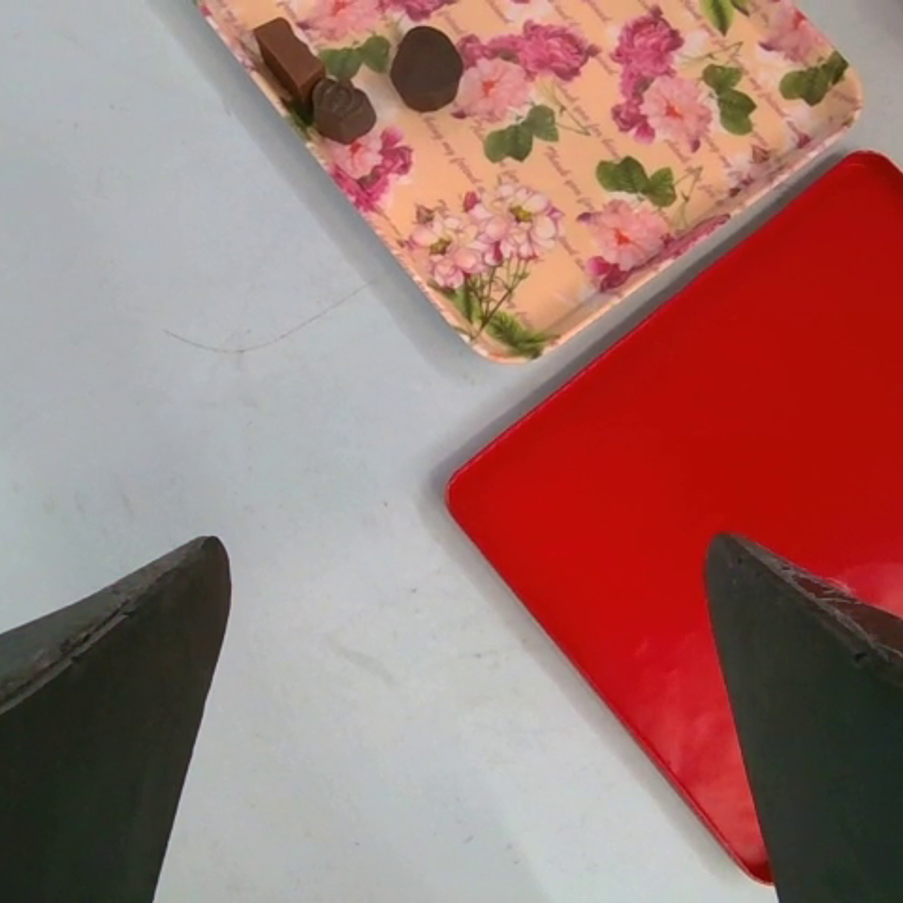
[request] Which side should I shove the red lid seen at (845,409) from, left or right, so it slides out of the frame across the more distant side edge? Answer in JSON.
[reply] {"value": "right"}
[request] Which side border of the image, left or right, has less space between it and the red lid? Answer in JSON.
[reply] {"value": "right"}
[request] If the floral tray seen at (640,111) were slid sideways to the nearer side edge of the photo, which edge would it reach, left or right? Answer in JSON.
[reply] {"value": "right"}
